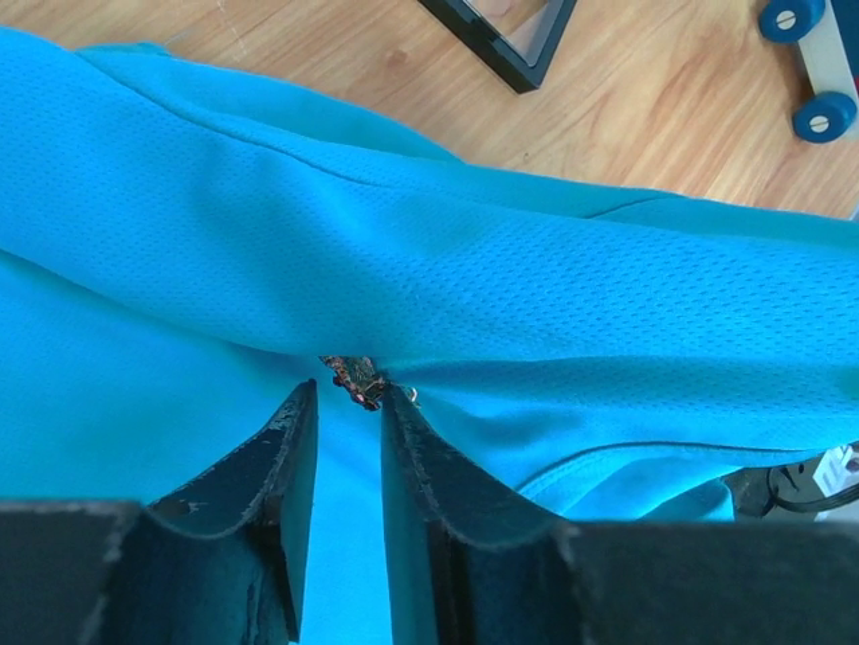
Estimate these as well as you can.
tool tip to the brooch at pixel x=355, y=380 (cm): 0.8
